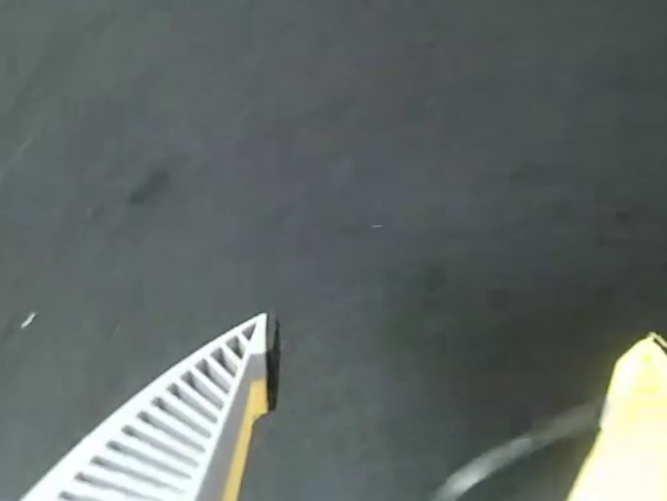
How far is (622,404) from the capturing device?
10.9 centimetres

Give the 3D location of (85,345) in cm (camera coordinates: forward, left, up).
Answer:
(22.6, 9.4, -3.6)

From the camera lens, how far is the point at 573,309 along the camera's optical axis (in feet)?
0.570

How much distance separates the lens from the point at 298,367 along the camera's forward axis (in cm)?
19.7

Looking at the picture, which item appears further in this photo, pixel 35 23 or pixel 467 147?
pixel 35 23

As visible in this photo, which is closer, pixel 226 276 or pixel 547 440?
pixel 547 440

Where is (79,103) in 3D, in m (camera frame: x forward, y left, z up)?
(0.251, 0.107, 0.062)

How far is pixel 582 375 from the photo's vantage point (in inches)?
6.69

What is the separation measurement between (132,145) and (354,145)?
9.3 cm

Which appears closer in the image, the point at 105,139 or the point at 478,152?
the point at 478,152

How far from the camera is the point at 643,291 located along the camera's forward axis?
171mm

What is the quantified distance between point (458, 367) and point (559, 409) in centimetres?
2.9

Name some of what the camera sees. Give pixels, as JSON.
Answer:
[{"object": "black cable", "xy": [466, 476]}]

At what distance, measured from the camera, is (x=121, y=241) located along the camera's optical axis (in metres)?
0.230

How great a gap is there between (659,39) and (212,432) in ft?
0.562

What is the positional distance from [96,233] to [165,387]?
0.147 metres

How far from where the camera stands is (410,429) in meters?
0.181

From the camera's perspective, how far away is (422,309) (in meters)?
0.187
